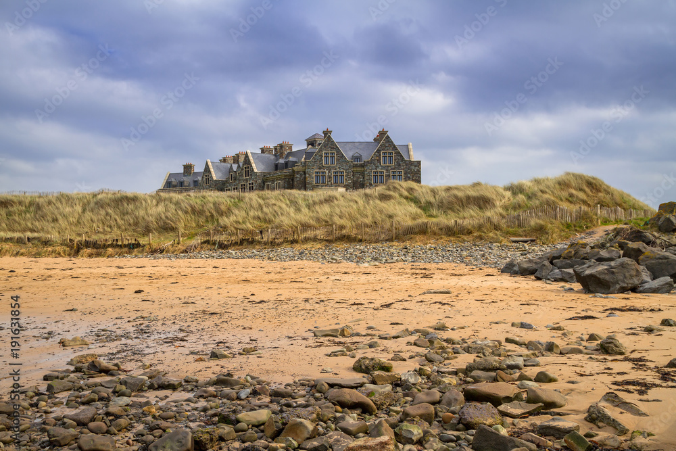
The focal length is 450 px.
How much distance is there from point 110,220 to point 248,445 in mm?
24614

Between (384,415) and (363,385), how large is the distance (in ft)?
1.42

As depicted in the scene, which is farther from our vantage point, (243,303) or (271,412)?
(243,303)

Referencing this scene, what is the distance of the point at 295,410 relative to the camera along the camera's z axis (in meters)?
3.45

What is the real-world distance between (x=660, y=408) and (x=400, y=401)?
1.85 meters

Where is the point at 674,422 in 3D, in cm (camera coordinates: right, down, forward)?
(227, 133, 304)

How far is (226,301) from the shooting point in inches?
337

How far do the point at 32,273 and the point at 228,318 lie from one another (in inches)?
391

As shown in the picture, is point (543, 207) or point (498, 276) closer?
point (498, 276)

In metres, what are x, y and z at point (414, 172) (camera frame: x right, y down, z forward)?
(7.65, -5.37, 45.31)

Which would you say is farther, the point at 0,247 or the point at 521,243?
the point at 0,247

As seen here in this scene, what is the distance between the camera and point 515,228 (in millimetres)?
19266

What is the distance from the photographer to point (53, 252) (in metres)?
20.7

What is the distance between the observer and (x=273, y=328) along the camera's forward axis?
6.33 metres

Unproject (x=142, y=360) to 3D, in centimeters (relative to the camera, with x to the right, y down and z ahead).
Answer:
(-216, 150, 500)

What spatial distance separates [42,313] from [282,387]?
605 centimetres

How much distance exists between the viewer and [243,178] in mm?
49344

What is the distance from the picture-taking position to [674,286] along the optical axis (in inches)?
343

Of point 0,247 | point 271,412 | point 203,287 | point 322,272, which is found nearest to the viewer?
point 271,412

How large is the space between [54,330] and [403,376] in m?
5.30

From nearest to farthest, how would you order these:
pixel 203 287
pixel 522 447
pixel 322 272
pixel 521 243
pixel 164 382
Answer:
pixel 522 447, pixel 164 382, pixel 203 287, pixel 322 272, pixel 521 243

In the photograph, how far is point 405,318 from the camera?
6738mm

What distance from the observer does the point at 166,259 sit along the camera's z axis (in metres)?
17.7
